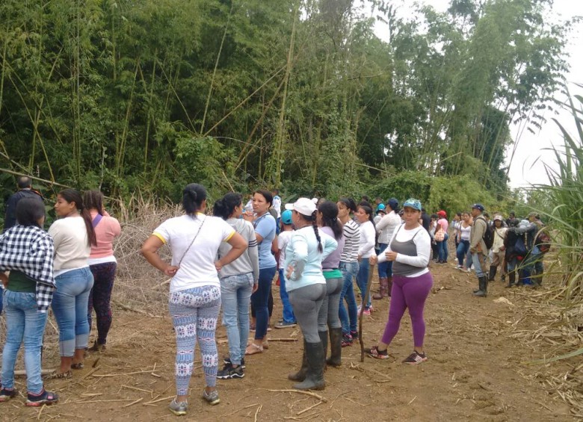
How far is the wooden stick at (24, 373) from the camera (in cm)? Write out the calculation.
Edges: (14, 373), (54, 372)
True size ~ 30.6 cm
Size in the image = sqrt((54 - 14)**2 + (373 - 372)**2) = 40 px
Focal length ~ 550 px
Distance = focal length * true size / size in the image = 550 * 30.6 / 40 = 420.8 cm
